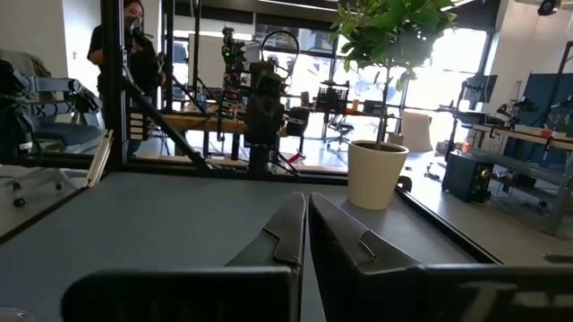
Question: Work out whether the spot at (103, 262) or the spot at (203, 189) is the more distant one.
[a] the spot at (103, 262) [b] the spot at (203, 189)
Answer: b

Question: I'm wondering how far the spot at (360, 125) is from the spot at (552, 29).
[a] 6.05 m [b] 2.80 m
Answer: b

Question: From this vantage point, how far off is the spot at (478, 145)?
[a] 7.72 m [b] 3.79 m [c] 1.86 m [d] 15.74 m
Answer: b

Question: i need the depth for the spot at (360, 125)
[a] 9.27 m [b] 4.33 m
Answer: b

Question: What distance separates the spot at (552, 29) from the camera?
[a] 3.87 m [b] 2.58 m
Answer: a

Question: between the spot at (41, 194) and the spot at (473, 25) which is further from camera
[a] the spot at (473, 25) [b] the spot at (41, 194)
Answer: a

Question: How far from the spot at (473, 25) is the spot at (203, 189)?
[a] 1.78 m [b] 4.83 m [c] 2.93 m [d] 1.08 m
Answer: b

